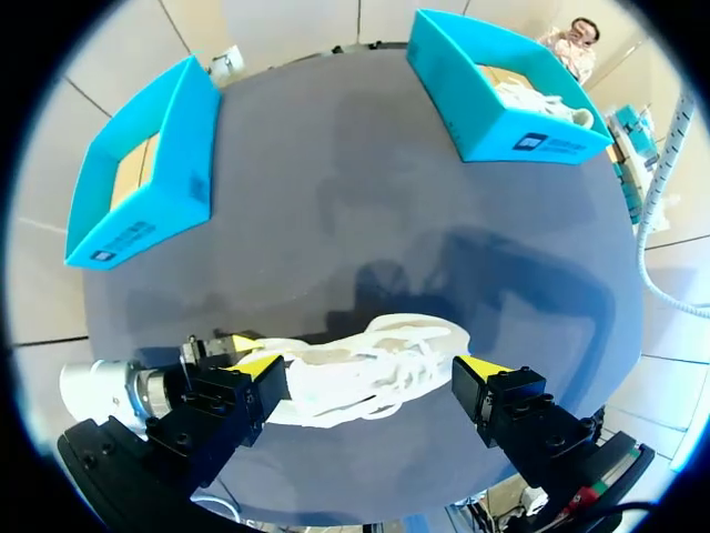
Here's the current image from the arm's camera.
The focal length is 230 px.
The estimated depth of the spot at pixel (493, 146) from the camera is 27.6 cm.
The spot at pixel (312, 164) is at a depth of 30.9 cm.
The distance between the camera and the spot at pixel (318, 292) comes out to 29.7 cm.
